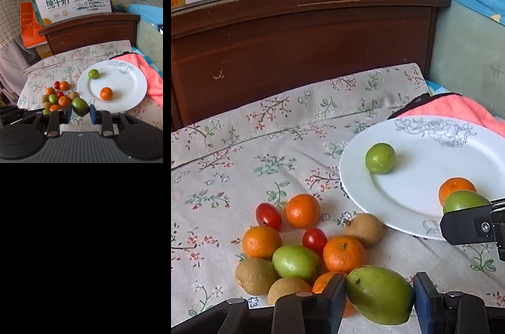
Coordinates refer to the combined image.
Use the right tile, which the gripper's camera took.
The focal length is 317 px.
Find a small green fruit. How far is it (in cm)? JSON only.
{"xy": [379, 158], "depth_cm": 30.1}
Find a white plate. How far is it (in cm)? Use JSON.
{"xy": [501, 165], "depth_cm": 32.8}
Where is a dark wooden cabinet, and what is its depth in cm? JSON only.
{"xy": [297, 51], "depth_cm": 39.2}
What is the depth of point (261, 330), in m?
0.092
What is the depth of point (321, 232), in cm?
23.4
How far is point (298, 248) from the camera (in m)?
0.219
